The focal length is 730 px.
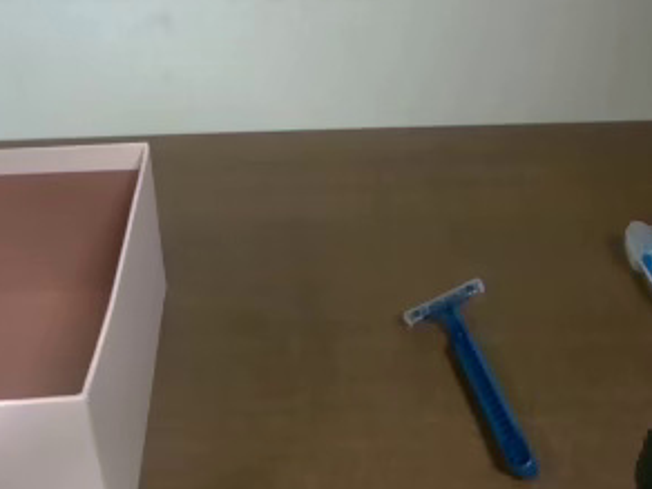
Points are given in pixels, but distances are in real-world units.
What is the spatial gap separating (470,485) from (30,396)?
0.207 metres

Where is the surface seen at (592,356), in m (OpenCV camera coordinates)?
(0.132, 0.055, 0.380)

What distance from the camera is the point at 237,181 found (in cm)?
54.2

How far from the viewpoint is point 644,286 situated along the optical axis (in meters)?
0.433

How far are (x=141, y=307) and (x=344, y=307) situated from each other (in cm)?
12.4

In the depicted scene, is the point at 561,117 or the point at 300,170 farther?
the point at 561,117

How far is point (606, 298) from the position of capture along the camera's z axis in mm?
424

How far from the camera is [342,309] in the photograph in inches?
16.13

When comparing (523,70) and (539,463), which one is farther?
(523,70)

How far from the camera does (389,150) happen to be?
59.2 cm

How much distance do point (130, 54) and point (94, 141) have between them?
0.086 meters

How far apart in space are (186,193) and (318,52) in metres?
0.170

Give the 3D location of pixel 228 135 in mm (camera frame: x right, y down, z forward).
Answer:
(-84, -94, 616)

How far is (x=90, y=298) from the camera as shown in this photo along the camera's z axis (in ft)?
1.347

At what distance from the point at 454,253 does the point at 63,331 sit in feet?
0.780

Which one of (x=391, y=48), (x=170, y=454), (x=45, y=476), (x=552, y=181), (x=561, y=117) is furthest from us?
(x=561, y=117)

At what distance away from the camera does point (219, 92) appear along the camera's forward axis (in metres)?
0.607

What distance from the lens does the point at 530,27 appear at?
59.9 centimetres

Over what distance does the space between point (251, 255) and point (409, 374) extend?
0.136 meters

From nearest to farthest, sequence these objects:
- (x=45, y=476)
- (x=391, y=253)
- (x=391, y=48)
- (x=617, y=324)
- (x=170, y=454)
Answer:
(x=45, y=476)
(x=170, y=454)
(x=617, y=324)
(x=391, y=253)
(x=391, y=48)

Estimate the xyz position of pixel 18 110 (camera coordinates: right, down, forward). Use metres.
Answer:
(-0.267, -0.116, 0.601)

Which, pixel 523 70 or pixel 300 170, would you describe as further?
pixel 523 70

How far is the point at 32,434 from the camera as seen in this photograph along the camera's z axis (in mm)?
219
